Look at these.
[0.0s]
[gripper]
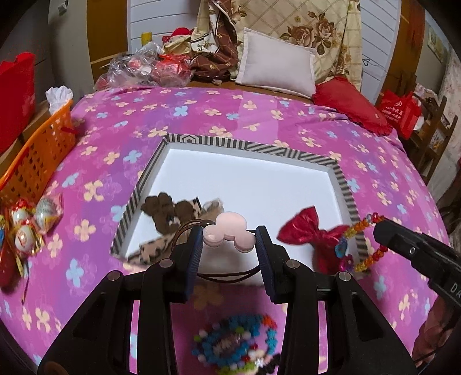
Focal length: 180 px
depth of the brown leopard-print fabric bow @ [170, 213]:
21.1 cm
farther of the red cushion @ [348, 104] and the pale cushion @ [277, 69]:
the pale cushion
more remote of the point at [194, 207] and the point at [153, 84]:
the point at [153, 84]
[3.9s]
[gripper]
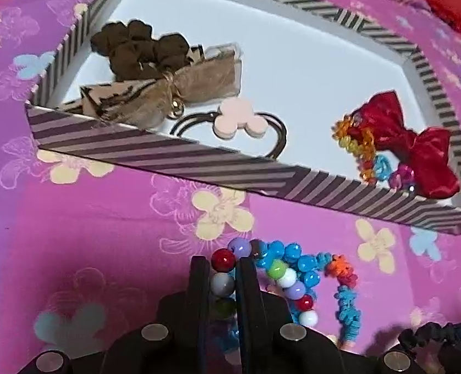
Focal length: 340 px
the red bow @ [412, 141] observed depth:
24.5 cm
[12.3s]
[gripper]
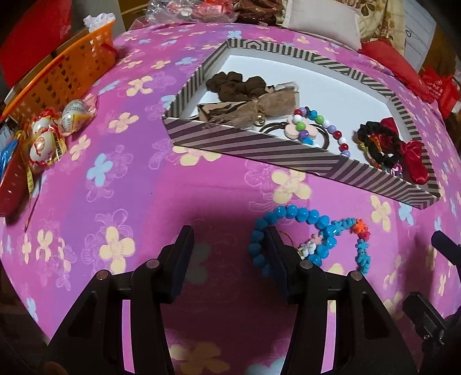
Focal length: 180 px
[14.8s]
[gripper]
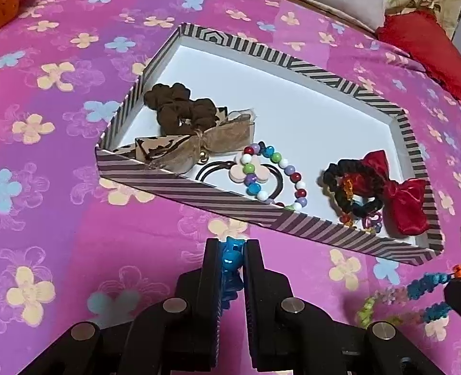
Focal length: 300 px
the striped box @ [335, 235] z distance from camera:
23.0 cm
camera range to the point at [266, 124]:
30.7 cm
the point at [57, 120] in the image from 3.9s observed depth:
15.0 cm
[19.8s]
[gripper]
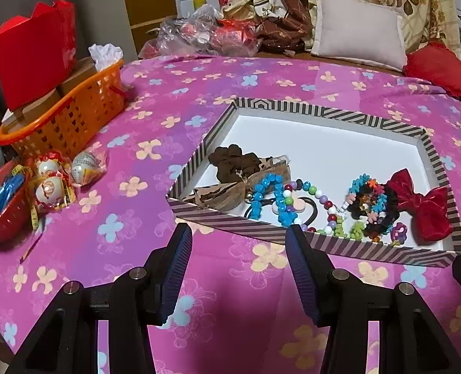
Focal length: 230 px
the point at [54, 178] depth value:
28.2 cm
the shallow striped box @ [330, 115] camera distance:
32.8 cm
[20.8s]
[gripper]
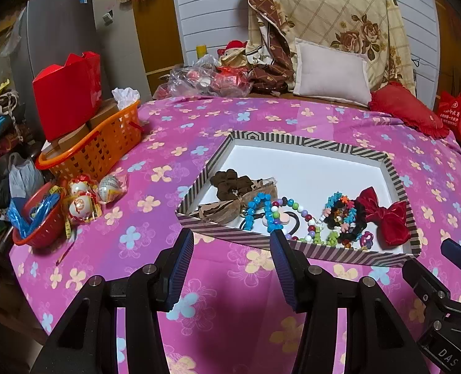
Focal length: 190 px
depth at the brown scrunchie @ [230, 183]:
28.2 cm
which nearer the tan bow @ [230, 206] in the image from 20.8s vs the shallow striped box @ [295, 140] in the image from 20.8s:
the tan bow
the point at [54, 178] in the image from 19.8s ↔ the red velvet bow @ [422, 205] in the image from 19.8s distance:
49.5 cm
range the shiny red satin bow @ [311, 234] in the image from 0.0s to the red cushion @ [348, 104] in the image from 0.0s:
69.5 cm
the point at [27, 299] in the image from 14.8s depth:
15.7 cm
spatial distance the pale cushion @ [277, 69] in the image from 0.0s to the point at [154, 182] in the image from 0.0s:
77.4 cm
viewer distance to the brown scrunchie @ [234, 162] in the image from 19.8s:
28.1 cm
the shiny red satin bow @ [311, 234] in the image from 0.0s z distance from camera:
21.7 cm
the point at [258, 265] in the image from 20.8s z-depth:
20.6 cm
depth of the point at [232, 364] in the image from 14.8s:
17.4 cm
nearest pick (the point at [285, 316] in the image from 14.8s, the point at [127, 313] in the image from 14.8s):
the point at [285, 316] in the image from 14.8s
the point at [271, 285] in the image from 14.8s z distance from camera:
9.1 cm
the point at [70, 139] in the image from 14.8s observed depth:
23.5 cm
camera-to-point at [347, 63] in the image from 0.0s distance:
63.3 cm
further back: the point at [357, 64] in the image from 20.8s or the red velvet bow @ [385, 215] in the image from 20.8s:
the point at [357, 64] in the image from 20.8s
